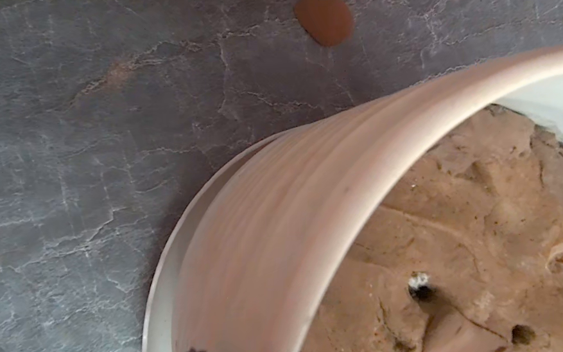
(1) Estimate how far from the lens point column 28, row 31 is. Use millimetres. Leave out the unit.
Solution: 217
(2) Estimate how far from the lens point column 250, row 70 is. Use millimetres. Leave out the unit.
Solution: 257
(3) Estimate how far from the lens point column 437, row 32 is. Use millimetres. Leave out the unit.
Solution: 300
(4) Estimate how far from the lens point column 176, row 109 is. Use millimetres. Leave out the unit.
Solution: 243
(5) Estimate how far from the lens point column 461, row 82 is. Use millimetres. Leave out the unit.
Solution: 91
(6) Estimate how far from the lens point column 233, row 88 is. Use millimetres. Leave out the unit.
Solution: 254
